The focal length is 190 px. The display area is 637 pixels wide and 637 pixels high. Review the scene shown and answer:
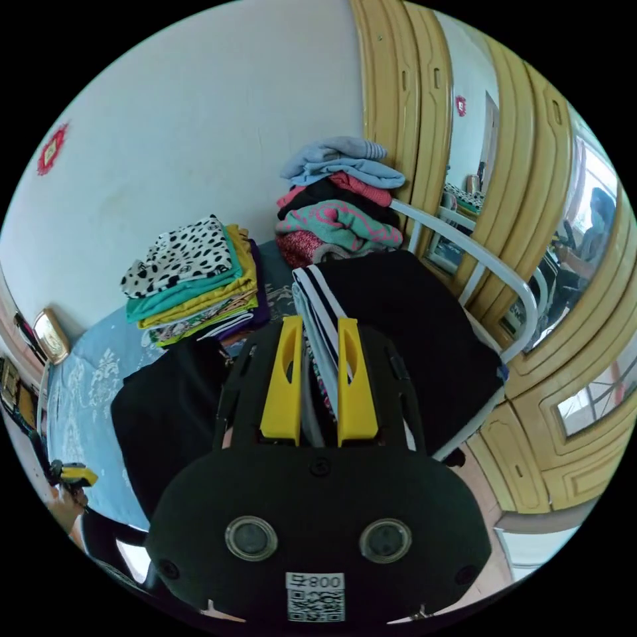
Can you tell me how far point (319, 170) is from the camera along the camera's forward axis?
55.1 centimetres

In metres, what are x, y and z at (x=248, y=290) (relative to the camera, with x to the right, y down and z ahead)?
(-0.210, -0.099, 0.508)

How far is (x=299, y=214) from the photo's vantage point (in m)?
0.705

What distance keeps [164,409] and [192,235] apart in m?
0.635

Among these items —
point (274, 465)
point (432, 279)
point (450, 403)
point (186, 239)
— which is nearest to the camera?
point (274, 465)

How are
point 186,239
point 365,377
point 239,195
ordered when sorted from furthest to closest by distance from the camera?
point 239,195, point 186,239, point 365,377

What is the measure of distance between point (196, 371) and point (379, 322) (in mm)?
353

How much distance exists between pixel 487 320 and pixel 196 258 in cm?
112.5

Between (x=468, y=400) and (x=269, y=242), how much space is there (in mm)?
1204

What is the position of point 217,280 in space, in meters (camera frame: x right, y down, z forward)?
(-0.290, -0.123, 0.464)

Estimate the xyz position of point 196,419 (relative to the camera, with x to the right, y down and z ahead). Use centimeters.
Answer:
(-21.7, 16.4, 25.5)

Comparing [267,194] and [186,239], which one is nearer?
[186,239]

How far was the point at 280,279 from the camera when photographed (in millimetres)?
825

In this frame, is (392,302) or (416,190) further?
(416,190)

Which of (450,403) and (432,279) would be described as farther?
(432,279)

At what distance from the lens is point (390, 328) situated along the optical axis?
1.064ft

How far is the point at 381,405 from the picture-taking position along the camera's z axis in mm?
68

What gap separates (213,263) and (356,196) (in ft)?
1.940

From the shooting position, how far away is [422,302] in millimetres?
355

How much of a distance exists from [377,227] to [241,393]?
750 mm

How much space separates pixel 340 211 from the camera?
1.898 feet

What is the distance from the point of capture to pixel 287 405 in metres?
0.068

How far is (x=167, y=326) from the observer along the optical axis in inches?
17.69
